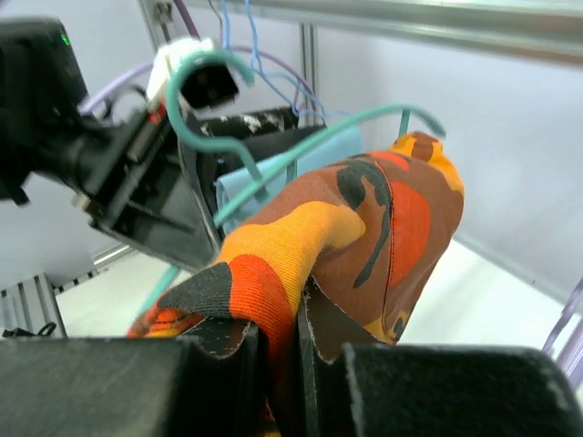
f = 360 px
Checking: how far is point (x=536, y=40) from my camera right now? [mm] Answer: 214 millimeters.
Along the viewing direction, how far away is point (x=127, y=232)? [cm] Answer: 23.3 centimeters.
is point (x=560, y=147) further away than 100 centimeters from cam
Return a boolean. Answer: False
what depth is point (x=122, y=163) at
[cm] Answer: 23.7 centimeters.
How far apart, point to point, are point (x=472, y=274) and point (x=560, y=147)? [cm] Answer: 26.0 centimeters.
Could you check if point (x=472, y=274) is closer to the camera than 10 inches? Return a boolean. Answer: False
